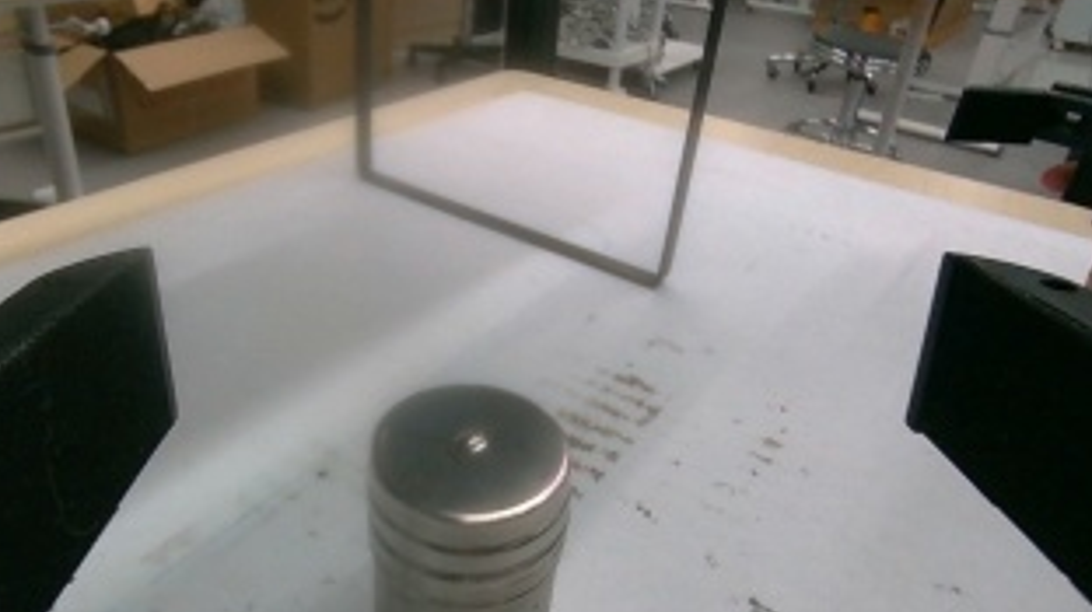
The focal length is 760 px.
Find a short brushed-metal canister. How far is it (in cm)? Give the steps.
Location: (470, 463)
Endpoints: (372, 526), (565, 526)
Size in pixels = 565 - 372 = 193 px
True size ≈ 3.7 cm
Depth = focal length * true size / size in pixels = 760 * 3.7 / 193 = 14.6 cm
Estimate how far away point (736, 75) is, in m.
3.250
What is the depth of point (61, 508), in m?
0.064
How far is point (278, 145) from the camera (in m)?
0.563
